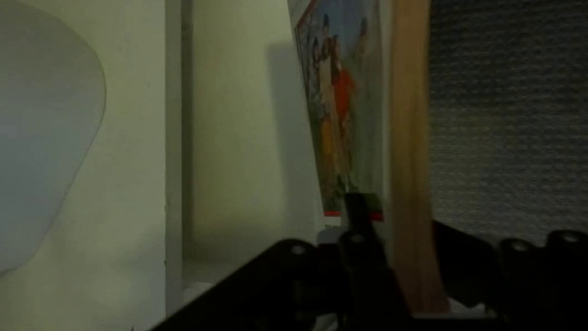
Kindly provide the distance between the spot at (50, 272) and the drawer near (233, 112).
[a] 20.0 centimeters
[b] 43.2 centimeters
a
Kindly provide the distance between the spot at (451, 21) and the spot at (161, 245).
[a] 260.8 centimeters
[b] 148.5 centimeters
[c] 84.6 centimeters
c
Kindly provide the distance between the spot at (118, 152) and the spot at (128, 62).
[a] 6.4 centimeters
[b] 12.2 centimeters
a
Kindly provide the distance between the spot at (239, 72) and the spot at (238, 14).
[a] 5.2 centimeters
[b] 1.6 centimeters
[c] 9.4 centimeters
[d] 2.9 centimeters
a
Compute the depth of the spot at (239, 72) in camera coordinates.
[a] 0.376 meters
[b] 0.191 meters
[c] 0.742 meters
a
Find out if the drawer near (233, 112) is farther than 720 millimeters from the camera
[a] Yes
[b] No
b
